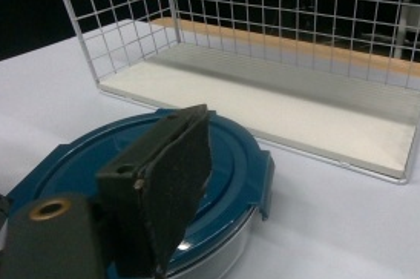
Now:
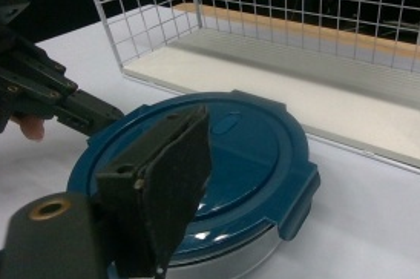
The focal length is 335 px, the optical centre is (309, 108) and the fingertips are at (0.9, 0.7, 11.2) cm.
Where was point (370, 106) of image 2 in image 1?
[345, 118]
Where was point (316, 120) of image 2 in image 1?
[293, 132]
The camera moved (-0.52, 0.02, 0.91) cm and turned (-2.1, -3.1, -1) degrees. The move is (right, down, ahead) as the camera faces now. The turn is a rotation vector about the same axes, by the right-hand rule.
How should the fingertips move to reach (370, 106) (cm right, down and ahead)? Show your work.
In image 1: (345, 118)
Lens distortion: small
Corrected for the turn = (345, 118) rotated by (2.1, 3.1, 1) degrees = (363, 107)
Parallax in x = 363 − 370 = -7 px, too small to triangulate
Depth ≈ 35.6 cm
Right of the camera = (x − centre x) × depth ÷ focal length = (370 − 309) × 35.6 ÷ 335 = 6.5 cm
Down from the camera = (y − centre y) × depth ÷ focal length = (106 − 108) × 35.6 ÷ 335 = -0.2 cm
From the fingertips = (right, down, depth) − fingertips = (6.5, -0.2, 35.6) − (0.9, 0.7, 11.2) = (5.6, -0.9, 24.4) cm
Between the fingers? no
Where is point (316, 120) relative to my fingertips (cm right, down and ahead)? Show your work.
In image 1: (293, 132)
Lens distortion: small
Corrected for the turn = (293, 132) rotated by (2.1, 3.1, 1) degrees = (311, 120)
Parallax in x = 311 − 316 = -5 px, too small to triangulate
Depth ≈ 33.6 cm
Right of the camera = (x − centre x) × depth ÷ focal length = (316 − 309) × 33.6 ÷ 335 = 0.7 cm
Down from the camera = (y − centre y) × depth ÷ focal length = (120 − 108) × 33.6 ÷ 335 = 1.2 cm
From the fingertips = (right, down, depth) − fingertips = (0.7, 1.2, 33.6) − (0.9, 0.7, 11.2) = (-0.2, 0.5, 22.4) cm
Between the fingers? no
